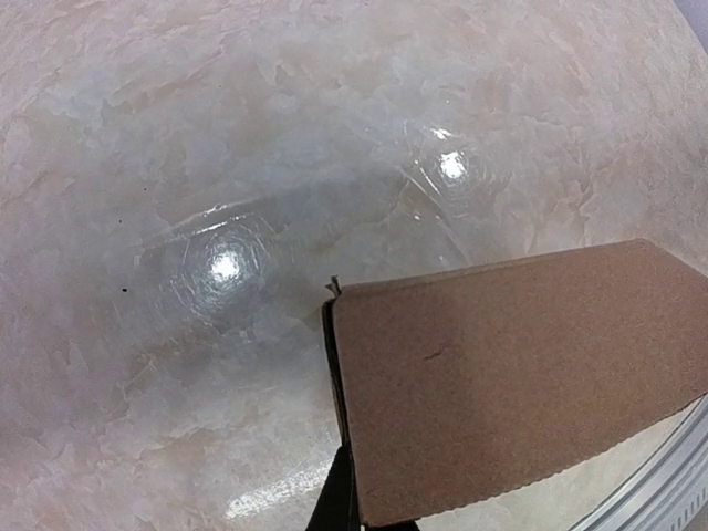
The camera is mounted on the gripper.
Prompt: Work out how far the spot at pixel (356, 346) is from the camera's viewpoint. Give it in mm. No need to be exact. Number only.
Response: 90

Prompt: Which object, the spot at pixel (273, 232) or the spot at pixel (459, 59), has more distance to the camera?
Response: spot at pixel (459, 59)

Prompt: From this vantage point, how far off is the spot at pixel (197, 488) (mm)? No need to be exact. Number only.
Response: 176

Prompt: Under 80 mm from the camera, the spot at pixel (188, 284)? (yes/no)
Response: No.

Prompt: How far is the spot at pixel (99, 319) from me, looking through this camera (mm)? No need to be exact. Number only.
Response: 178

